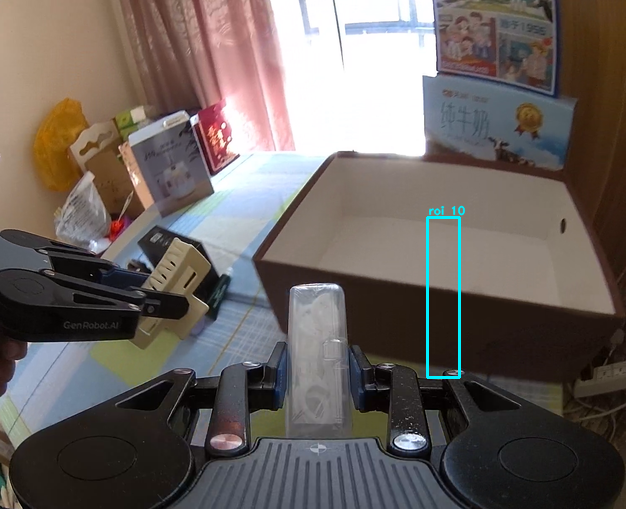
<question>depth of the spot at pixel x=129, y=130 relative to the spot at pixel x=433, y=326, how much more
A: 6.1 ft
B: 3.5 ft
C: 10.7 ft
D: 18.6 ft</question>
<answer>B</answer>
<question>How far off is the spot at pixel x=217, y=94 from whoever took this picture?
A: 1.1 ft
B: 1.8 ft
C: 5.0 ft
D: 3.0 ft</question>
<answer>C</answer>
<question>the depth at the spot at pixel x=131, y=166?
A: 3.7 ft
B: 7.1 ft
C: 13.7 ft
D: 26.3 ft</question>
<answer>A</answer>
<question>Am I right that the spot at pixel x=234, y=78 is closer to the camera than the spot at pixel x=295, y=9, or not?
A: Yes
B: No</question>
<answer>B</answer>
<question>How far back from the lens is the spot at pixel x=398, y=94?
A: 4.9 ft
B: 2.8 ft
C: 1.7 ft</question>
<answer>A</answer>
